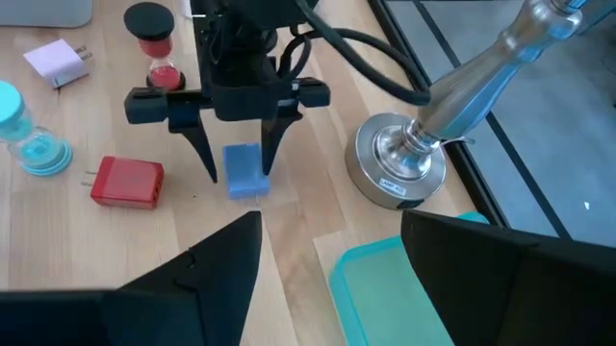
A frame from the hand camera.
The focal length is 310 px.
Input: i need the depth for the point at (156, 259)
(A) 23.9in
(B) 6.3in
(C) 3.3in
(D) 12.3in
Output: D
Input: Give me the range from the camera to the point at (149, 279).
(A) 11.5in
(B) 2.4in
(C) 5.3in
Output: B
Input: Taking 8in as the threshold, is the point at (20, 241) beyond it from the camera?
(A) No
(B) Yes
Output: B
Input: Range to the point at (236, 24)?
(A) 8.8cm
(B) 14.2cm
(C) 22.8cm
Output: C
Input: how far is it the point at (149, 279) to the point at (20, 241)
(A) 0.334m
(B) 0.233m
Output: A
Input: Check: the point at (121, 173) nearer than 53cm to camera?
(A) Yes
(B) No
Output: A
